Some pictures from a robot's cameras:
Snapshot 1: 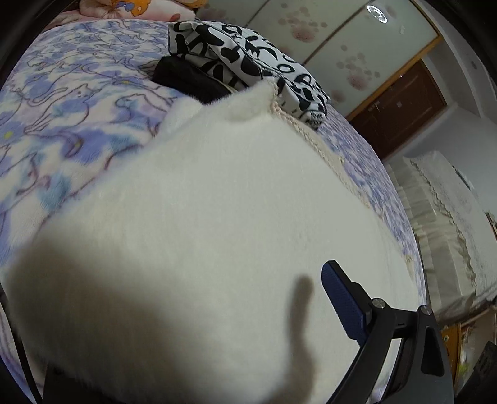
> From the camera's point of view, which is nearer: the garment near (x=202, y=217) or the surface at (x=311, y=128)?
The garment near (x=202, y=217)
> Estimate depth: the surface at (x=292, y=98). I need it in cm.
22.0 centimeters
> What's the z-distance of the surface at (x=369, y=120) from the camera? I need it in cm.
202.4 centimeters
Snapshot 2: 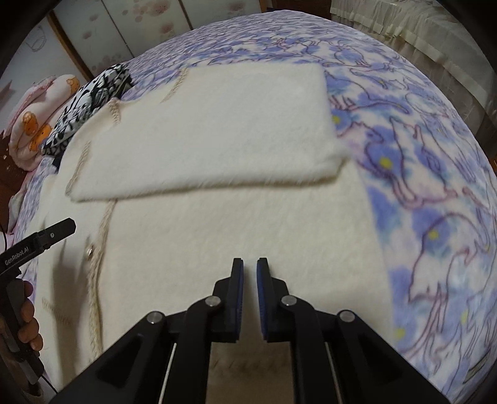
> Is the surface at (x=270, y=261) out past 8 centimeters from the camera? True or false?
True
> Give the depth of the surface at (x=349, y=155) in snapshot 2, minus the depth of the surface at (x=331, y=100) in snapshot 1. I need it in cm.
-144.7 centimeters
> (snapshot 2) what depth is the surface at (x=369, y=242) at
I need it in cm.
11.4 centimeters
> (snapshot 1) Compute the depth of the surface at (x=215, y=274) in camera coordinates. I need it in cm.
10.2 centimeters
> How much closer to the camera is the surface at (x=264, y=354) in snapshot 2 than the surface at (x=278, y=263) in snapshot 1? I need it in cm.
3.1 centimeters
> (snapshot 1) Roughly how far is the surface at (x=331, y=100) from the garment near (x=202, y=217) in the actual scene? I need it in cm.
206.2 centimeters
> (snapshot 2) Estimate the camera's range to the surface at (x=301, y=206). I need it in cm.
13.5 centimeters
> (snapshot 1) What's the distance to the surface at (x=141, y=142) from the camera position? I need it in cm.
13.5 centimeters
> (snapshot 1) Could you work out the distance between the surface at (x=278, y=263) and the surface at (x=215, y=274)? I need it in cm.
4.7 centimeters
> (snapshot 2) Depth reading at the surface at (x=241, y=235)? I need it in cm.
13.5 centimeters
